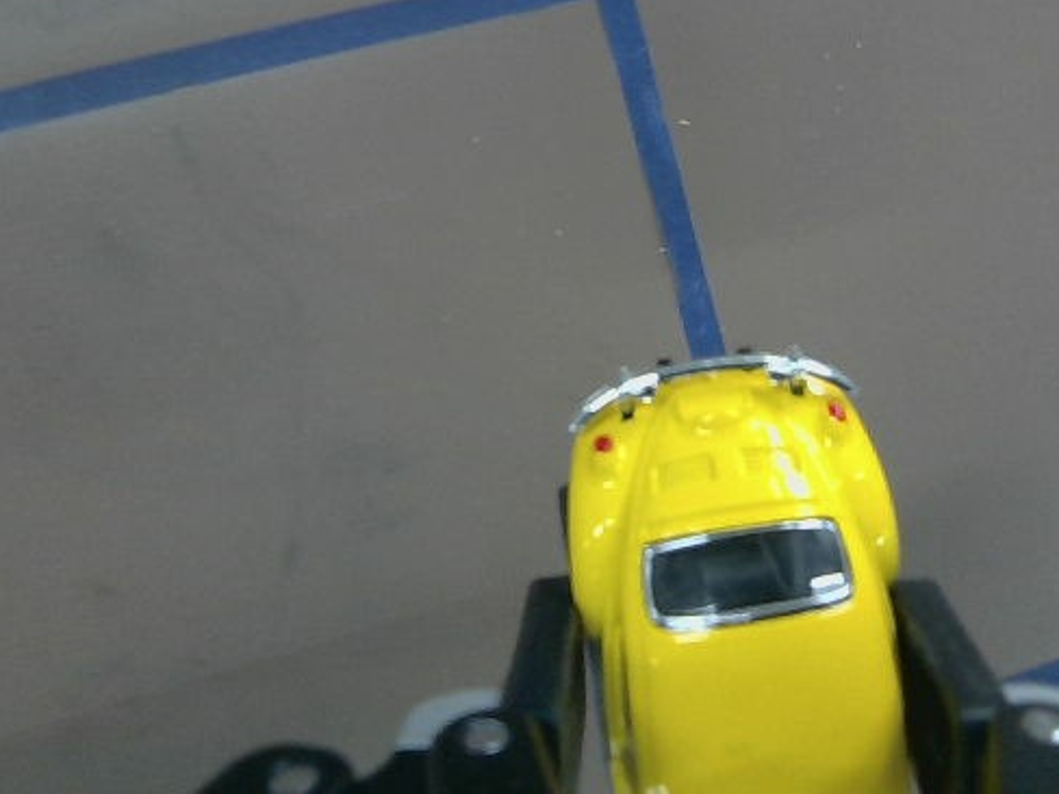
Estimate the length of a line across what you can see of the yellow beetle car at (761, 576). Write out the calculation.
Physical size ≈ 4.4 cm
Edge pixels: (574, 585), (897, 570)
Apparent size = √((897 - 574)² + (585 - 570)²) = 323 px
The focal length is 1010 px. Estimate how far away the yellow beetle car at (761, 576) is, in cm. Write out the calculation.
Depth = focal length · physical size / apparent size = 1010 · 4.4 / 323 = 13.8 cm
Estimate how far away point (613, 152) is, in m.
0.28
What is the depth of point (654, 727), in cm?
12.3
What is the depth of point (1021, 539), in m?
0.31
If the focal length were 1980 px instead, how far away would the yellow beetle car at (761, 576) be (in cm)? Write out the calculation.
Depth = focal length · physical size / apparent size = 1980 · 4.4 / 323 = 27.0 cm
